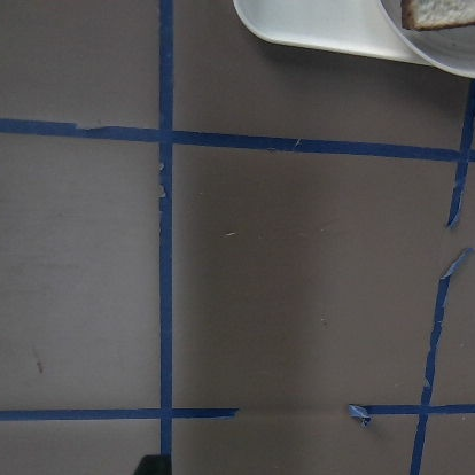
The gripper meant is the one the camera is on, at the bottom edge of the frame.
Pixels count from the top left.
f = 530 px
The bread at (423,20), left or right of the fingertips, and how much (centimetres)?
right 8.0 cm

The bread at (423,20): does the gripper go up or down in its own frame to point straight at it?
up

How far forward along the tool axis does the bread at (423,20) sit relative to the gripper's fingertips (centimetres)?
roughly 23.5 cm

